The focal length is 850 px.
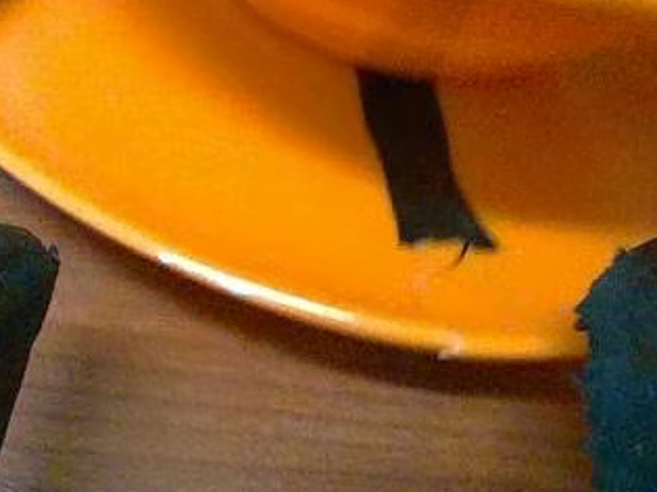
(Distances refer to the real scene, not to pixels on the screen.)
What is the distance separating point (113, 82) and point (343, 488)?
0.079 metres

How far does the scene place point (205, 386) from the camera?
0.131 m

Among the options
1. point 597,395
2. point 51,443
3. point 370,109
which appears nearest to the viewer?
point 597,395

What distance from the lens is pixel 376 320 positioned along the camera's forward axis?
122 mm

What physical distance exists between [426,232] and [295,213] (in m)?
0.023

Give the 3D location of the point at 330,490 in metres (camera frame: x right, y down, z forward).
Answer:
(0.000, 0.036, 0.126)

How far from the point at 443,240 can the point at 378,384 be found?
26 millimetres

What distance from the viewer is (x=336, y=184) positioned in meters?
0.146

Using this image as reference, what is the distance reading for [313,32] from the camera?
5.99 inches

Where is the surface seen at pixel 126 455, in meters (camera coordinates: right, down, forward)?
(-0.030, 0.030, 0.122)

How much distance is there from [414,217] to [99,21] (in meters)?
0.070

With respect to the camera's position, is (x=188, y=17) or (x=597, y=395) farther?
(x=188, y=17)

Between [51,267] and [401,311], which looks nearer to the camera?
[51,267]

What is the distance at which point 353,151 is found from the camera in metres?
0.153

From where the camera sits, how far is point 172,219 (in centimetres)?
13.0

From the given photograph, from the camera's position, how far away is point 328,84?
16.3 cm

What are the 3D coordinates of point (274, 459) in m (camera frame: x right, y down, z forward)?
(-0.008, 0.032, 0.127)

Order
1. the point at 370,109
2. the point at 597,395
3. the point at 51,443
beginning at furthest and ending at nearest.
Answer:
the point at 370,109
the point at 51,443
the point at 597,395

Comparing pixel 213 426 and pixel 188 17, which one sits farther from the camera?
pixel 188 17

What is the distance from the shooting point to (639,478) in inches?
3.50

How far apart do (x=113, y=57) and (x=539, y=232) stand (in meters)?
0.082

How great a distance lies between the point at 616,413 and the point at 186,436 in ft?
0.203

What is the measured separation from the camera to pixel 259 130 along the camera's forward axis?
0.150 metres
